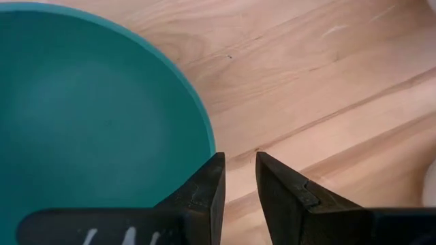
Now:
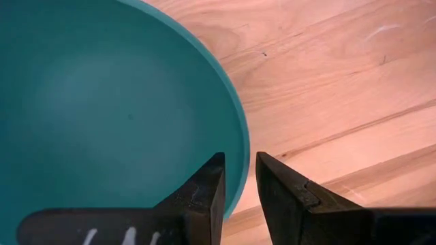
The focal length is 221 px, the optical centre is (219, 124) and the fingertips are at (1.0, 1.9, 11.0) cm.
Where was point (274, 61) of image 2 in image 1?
[239, 63]
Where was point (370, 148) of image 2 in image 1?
[336, 137]
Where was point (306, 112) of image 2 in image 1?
[275, 107]
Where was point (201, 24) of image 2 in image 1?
[168, 32]
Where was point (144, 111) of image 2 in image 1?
[121, 116]
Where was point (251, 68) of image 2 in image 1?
[218, 70]
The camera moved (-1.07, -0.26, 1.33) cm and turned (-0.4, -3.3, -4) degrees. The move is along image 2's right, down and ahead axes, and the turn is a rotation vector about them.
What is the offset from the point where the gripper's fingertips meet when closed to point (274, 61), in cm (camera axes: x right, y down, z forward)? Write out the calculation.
In image 1: (239, 63)
Lens distortion: small
Without the rotation = (239, 63) rotated by (0.4, 3.3, 4) degrees = (256, 63)
Disparity in x = 256 - 274 = -18 px
Pixels from centre = 256 - 219 = 37 px
Depth = (focal length * move right - pixels from centre * move ahead) / disparity = (221 * (-1.07) - 37 * 1.33) / (-18) = (-236.47 - 49.21) / (-18) = -285.68 / (-18) = 15.9 cm
Right of the camera = (x - centre x) * depth / focal length = (274 - 219) * 15.9 / 221 = 4.0 cm
Down from the camera = (y - centre y) * depth / focal length = (61 - 124) * 15.9 / 221 = -4.5 cm
Offset = (right, down, depth) - fingertips = (4.0, -4.5, 15.9) - (1.0, 1.9, 11.0) = (3.0, -6.4, 4.9) cm
Between the fingers? no
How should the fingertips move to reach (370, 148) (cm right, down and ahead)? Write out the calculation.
In image 1: (336, 137)
Lens distortion: small, but there's too little parallax to triangulate reliably
Estimated depth ~ 20.3 cm
Right of the camera = (x - centre x) * depth / focal length = (370 - 219) * 20.3 / 221 = 13.9 cm
Down from the camera = (y - centre y) * depth / focal length = (148 - 124) * 20.3 / 221 = 2.2 cm
Offset = (right, down, depth) - fingertips = (13.9, 2.2, 20.3) - (1.0, 1.9, 11.0) = (12.9, 0.3, 9.3) cm
Between the fingers? no
